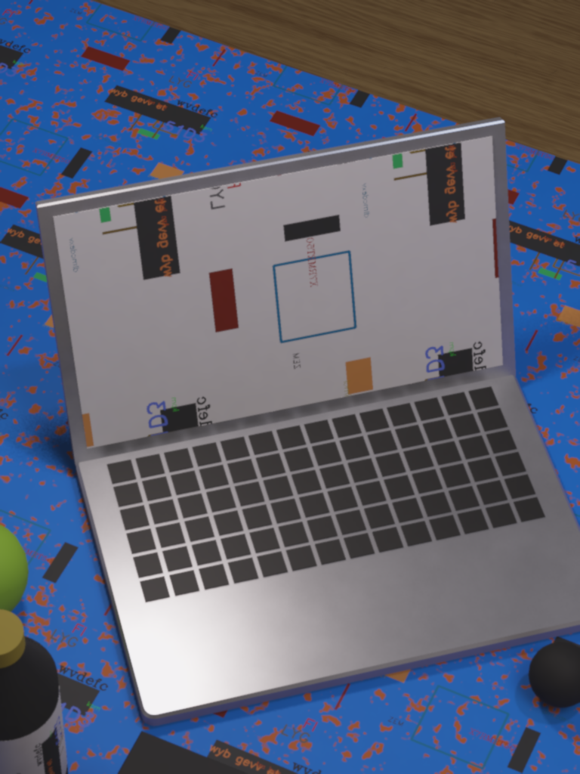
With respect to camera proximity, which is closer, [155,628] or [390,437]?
[155,628]

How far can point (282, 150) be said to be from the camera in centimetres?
176.8

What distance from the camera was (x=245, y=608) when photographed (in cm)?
149.9

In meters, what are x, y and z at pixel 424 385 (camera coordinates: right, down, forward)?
(0.090, -0.001, 1.608)

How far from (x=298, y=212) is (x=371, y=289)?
7.8 cm

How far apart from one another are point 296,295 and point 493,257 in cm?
13.4

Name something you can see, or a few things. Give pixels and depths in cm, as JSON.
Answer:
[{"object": "ball", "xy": [556, 674], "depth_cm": 144.3}]

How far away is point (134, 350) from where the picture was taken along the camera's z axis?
154.0 centimetres

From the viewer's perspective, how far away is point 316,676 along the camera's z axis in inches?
57.81

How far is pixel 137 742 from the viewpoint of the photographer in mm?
1359

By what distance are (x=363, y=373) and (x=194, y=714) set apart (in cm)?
26.8

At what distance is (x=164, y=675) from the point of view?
1467mm

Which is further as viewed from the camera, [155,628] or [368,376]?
[368,376]

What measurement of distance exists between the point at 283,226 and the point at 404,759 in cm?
34.2

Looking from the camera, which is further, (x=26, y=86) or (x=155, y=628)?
(x=26, y=86)

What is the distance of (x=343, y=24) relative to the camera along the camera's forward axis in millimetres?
2810

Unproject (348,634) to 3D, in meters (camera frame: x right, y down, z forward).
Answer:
(0.036, 0.153, 1.488)

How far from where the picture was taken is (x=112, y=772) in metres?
1.44
